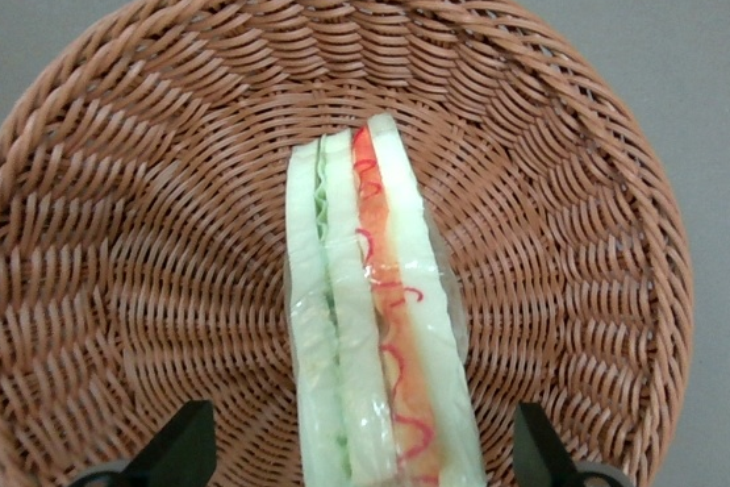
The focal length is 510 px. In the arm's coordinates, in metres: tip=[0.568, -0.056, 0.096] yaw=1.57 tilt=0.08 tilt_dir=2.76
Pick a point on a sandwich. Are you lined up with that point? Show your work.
Sandwich: pixel (375, 346)
Spot straight below the gripper: (368, 411)
Offset right in the image: about 0.003 m
Offset up in the image: about 0.025 m
Image right, in the arm's axes = (cos(yaw), sin(yaw)) = (cos(1.57), sin(1.57)) = (0.001, 1.000)
Image up, in the arm's axes = (-sin(yaw), cos(yaw)) = (-1.000, 0.001)
Move = offset right * image right + offset up * image up = 0.003 * (0.001, 1.000) + 0.025 * (-1.000, 0.001) = (-0.025, 0.003) m
New position = tip + move = (0.568, -0.056) + (-0.025, 0.003) = (0.543, -0.053) m
Length of the move = sqrt((-0.025)^2 + 0.003^2) = 0.025 m
Lined up (within 0.02 m)? 0.025 >= 0.02, so no
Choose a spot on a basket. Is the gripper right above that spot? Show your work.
Basket: pixel (128, 188)
Spot straight below the gripper: (368, 411)
Offset right in the image: about -0.111 m
Offset up in the image: about 0.074 m
Image right, in the arm's axes = (cos(yaw), sin(yaw)) = (cos(1.57), sin(1.57)) = (0.001, 1.000)
Image up, in the arm's axes = (-sin(yaw), cos(yaw)) = (-1.000, 0.001)
Move = offset right * image right + offset up * image up = -0.111 * (0.001, 1.000) + 0.074 * (-1.000, 0.001) = (-0.074, -0.111) m
New position = tip + move = (0.568, -0.056) + (-0.074, -0.111) = (0.494, -0.167) m
Length of the move = sqrt((-0.074)^2 + (-0.111)^2) = 0.133 m
Lined up (within 0.02 m)? 0.133 >= 0.02, so no
